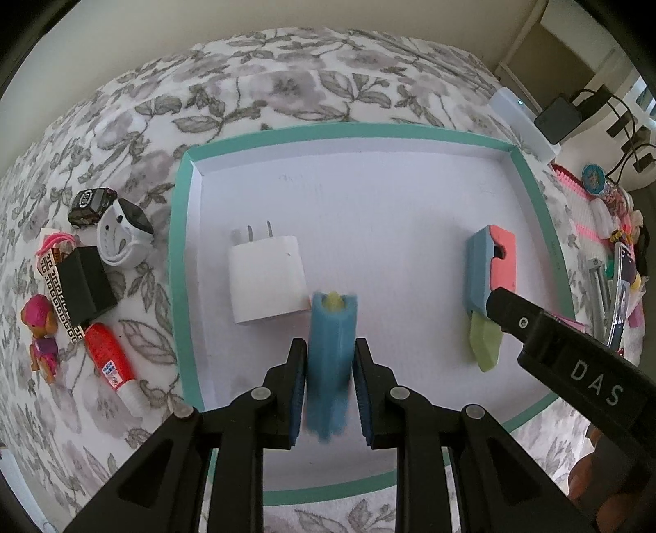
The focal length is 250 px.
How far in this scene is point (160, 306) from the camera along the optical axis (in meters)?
0.15

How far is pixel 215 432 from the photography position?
6.3 cm

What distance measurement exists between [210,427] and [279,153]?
0.570ft

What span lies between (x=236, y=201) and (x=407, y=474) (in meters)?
0.18

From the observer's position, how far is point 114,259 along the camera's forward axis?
13.3 centimetres

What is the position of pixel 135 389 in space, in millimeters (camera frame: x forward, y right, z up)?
(126, -134, -75)

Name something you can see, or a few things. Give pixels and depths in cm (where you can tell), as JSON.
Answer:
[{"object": "black watch", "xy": [92, 201]}, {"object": "red tube", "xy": [111, 361]}, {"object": "white smartwatch", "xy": [125, 234]}, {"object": "pink figurine", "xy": [41, 328]}, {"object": "knife", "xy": [490, 271], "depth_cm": 14.6}, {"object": "black box", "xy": [84, 287]}]

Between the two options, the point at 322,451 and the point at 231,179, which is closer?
the point at 322,451

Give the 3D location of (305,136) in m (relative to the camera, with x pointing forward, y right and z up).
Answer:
(0.156, -0.015, 0.102)

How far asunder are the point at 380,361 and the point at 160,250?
0.564 ft

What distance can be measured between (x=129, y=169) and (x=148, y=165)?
0.087 ft

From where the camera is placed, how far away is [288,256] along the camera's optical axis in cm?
13.0

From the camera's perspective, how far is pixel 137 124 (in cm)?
17.7

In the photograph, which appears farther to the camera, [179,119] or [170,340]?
[179,119]

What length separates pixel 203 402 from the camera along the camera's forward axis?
0.405ft

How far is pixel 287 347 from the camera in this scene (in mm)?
147

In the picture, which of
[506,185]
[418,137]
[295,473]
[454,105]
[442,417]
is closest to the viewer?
[442,417]

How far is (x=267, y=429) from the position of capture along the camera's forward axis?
66 mm
